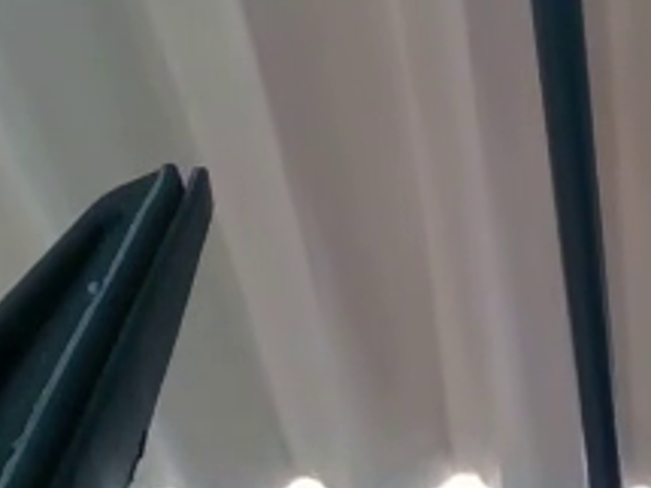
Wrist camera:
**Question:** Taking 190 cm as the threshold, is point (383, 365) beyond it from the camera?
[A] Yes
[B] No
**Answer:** [B] No

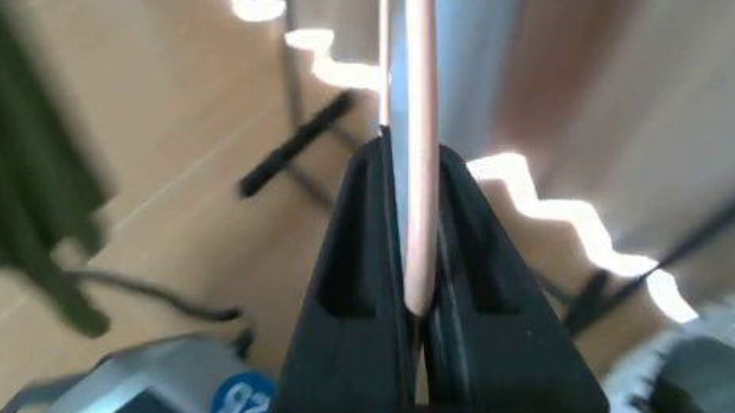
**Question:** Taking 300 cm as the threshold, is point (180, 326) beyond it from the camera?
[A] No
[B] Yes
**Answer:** [A] No

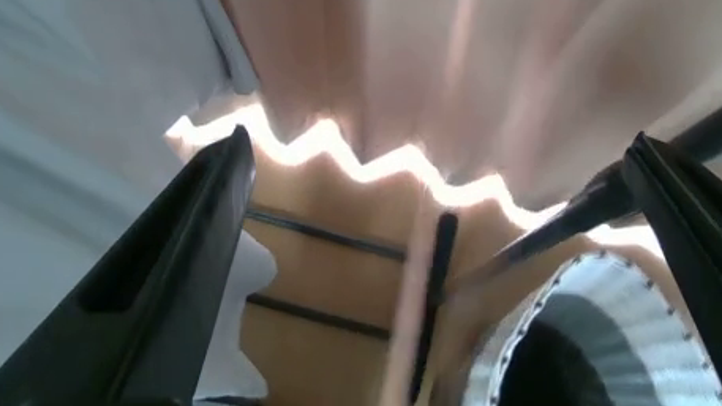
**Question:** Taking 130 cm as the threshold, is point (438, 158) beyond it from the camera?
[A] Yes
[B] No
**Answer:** [B] No

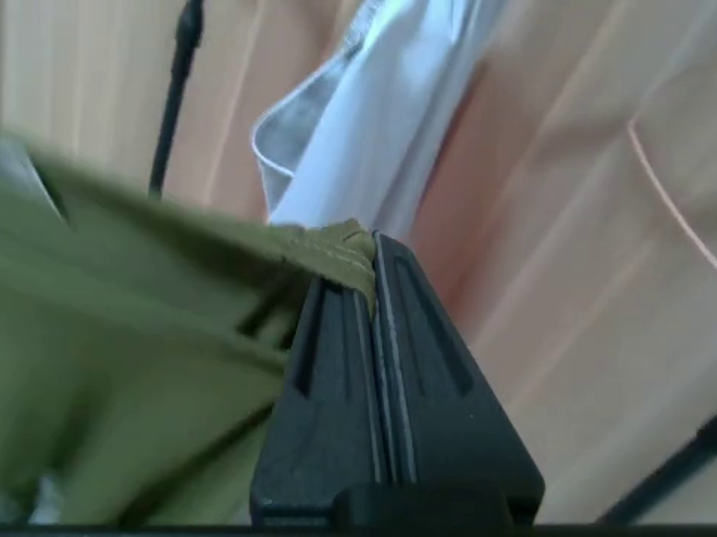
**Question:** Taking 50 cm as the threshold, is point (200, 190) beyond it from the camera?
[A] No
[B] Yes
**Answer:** [B] Yes

